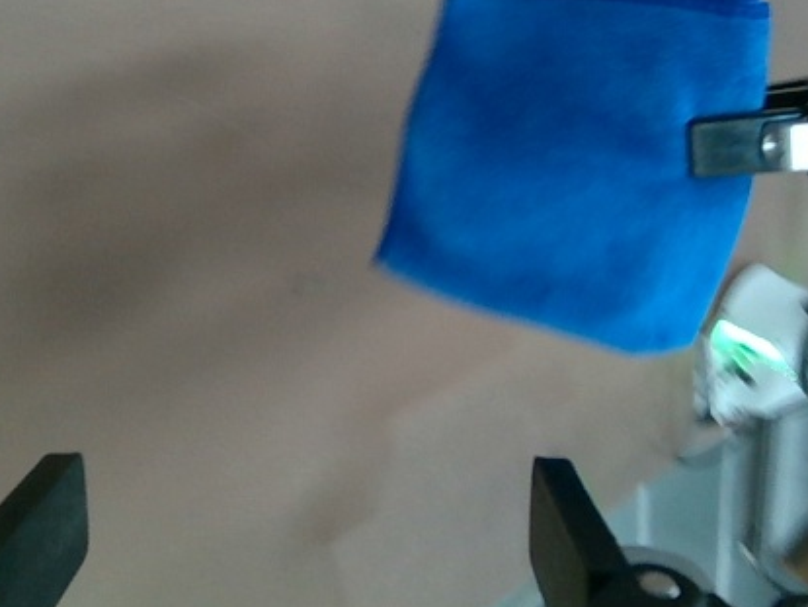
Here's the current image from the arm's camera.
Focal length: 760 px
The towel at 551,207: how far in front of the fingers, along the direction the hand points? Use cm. 15.8 cm more.
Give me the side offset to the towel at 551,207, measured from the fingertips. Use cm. Something like 9.2 cm right.
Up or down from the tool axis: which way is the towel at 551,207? It's up in the gripper's frame.
